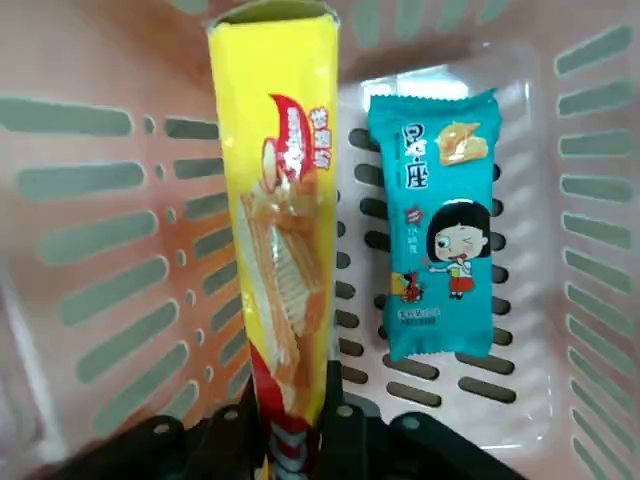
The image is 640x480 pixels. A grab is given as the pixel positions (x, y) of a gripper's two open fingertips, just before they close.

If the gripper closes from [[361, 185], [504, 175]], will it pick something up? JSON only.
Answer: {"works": true}

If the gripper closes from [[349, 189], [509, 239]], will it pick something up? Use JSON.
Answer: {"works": true}

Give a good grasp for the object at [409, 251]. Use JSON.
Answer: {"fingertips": [[365, 233], [501, 221]]}

